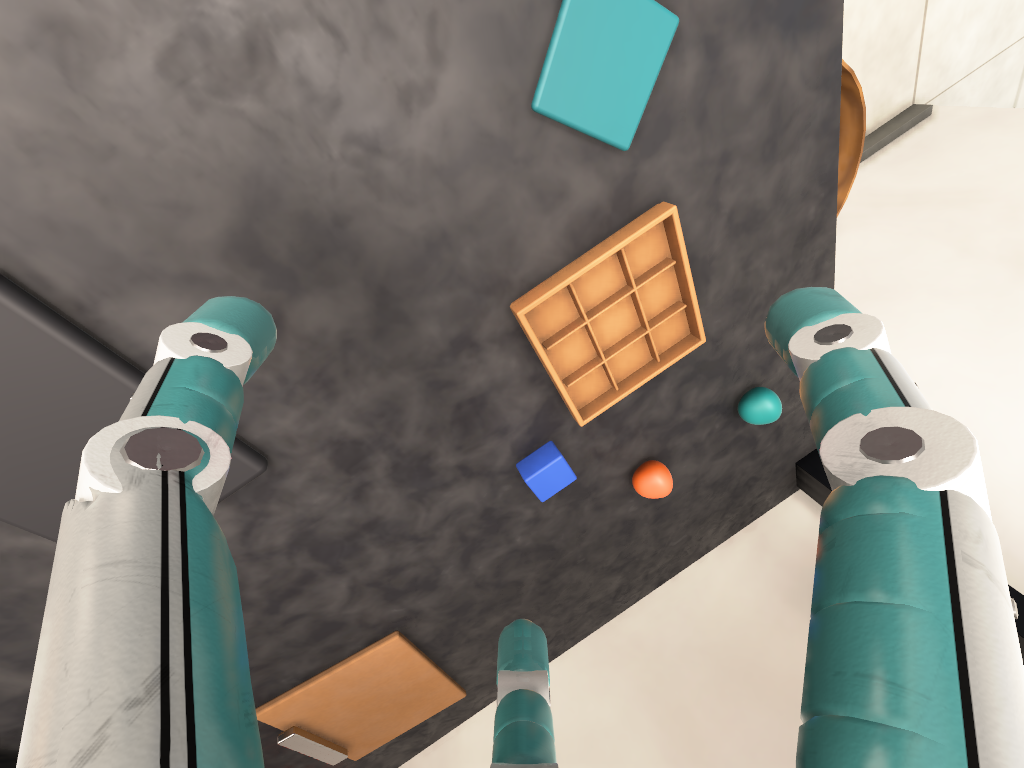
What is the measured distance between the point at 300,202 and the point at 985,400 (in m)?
1.16

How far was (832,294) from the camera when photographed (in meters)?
0.10

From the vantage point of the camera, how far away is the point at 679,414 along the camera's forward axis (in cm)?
57.0

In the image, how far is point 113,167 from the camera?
0.835 feet

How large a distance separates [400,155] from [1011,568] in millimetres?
999

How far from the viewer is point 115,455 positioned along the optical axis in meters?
0.06

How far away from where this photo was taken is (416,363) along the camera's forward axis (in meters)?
0.39

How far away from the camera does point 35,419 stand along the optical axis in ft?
0.95

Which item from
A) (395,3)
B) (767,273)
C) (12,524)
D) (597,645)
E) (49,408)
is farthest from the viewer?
(597,645)

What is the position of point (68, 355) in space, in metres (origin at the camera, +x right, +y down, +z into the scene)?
(-0.276, -0.018, 0.279)

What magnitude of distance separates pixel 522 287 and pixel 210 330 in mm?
313

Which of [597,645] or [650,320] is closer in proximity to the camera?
[650,320]

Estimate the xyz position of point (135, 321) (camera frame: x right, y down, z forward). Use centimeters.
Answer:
(-25.0, -4.2, 29.8)

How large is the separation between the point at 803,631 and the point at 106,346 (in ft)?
3.15

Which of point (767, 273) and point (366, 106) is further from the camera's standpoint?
point (767, 273)

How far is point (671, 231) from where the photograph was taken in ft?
1.31

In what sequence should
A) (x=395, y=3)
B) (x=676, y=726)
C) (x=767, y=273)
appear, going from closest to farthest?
(x=395, y=3) → (x=767, y=273) → (x=676, y=726)

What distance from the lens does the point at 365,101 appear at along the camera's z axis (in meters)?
0.28

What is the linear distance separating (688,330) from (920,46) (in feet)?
5.41

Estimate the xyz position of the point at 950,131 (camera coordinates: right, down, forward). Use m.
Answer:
(1.307, -0.753, 1.337)

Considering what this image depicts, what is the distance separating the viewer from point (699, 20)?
1.082ft

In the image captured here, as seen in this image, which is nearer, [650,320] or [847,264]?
[650,320]

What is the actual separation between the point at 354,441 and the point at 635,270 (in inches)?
12.02
